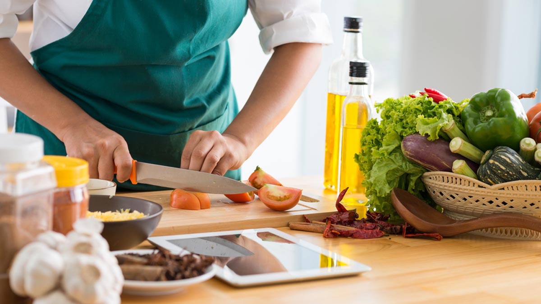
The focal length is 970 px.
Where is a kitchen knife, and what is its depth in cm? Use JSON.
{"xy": [184, 179], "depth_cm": 154.3}
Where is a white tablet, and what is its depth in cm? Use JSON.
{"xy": [262, 256], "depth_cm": 128.4}
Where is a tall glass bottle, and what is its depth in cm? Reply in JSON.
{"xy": [340, 96], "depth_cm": 177.7}
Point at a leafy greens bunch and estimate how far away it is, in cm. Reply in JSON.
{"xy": [389, 150], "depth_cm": 151.0}
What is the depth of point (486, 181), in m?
1.425
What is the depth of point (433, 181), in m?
1.481
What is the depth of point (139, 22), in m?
1.717
